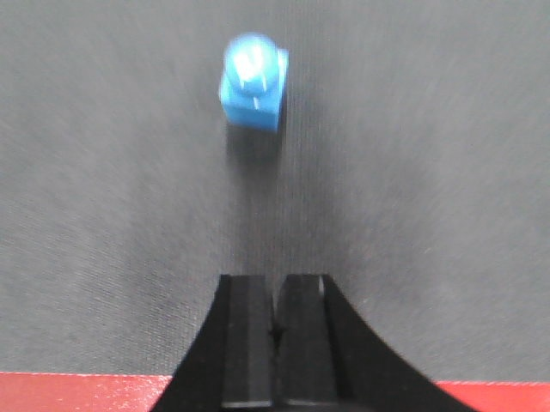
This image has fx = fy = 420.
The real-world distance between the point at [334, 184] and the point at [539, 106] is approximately 13.3 cm.
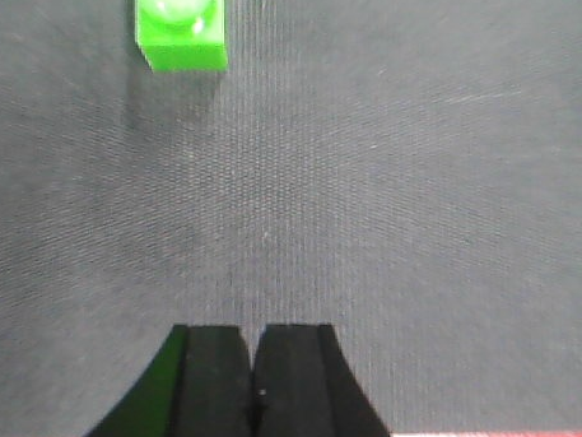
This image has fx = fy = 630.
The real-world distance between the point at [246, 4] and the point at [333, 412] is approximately 18.7 cm.
